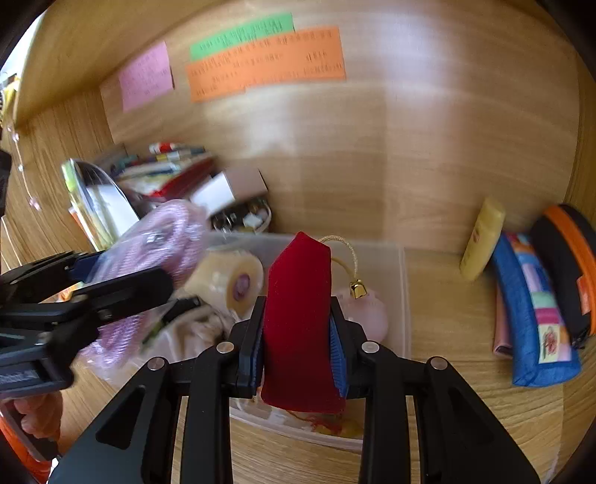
Let's figure out how wide the red velvet pouch at x=298, y=317 is. [cm] Leave out the unit.
Answer:
3.2
The tape roll at x=227, y=277 from the red velvet pouch at x=298, y=317, distance? [cm] Leave out the unit.
Answer:
11.4
In this picture, how far from the camera is the tape roll at x=227, y=277? [cm] Leave out the unit.
Answer:
19.2
